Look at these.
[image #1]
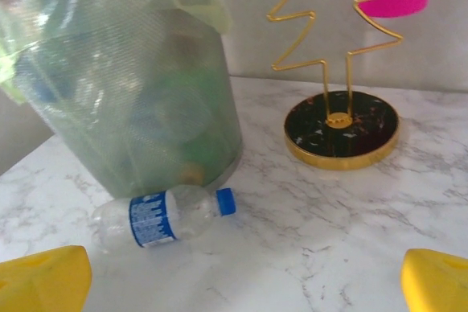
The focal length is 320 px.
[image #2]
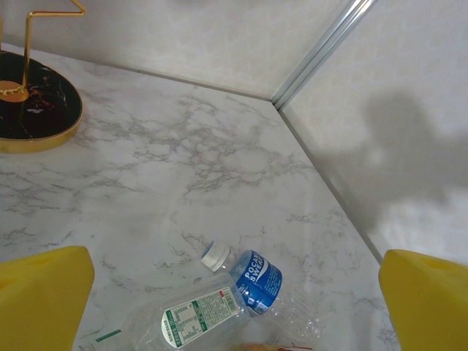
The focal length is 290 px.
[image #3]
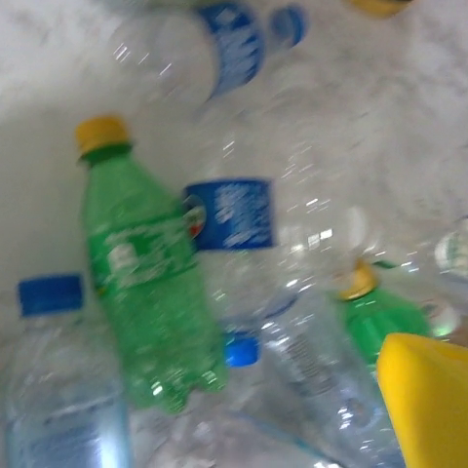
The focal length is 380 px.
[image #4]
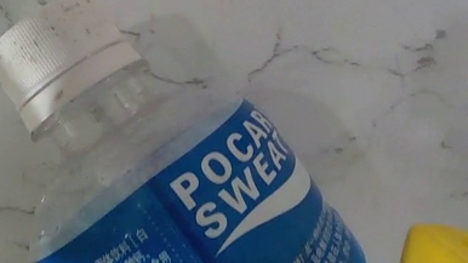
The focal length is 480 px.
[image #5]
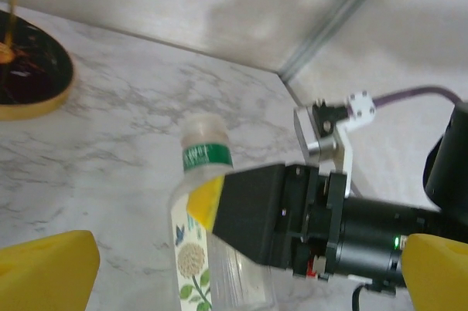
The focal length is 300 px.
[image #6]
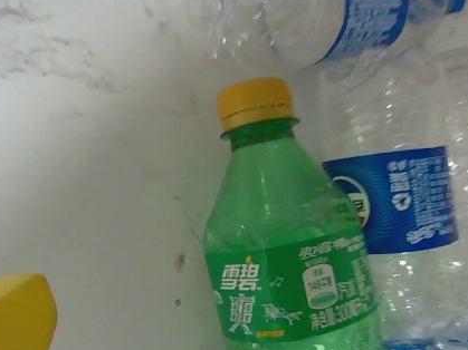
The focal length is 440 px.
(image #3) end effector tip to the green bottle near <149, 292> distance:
9.5 centimeters.
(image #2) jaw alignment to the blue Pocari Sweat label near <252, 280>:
1.8 centimeters right, then 17.9 centimeters down.
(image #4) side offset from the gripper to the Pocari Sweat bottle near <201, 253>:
0.4 centimeters right.
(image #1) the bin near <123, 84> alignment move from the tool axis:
11.0 centimeters left, then 0.2 centimeters up.
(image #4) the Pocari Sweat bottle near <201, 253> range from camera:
8.1 centimeters.
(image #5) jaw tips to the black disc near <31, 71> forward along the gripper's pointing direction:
25.5 centimeters.
